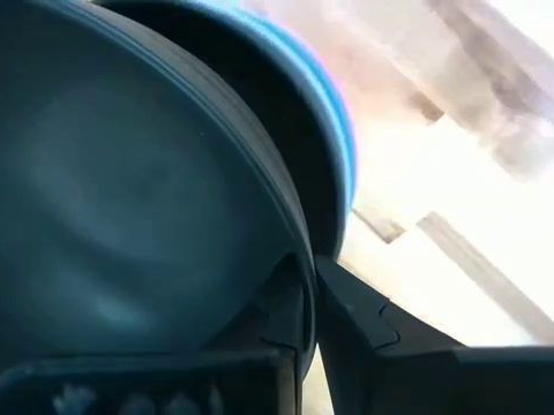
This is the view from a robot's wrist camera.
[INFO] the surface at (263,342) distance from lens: 2.4 inches
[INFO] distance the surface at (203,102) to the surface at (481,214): 8.9 inches
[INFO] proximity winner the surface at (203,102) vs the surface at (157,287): The surface at (203,102)
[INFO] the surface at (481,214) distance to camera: 9.7 inches
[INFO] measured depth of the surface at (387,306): 2.9 inches
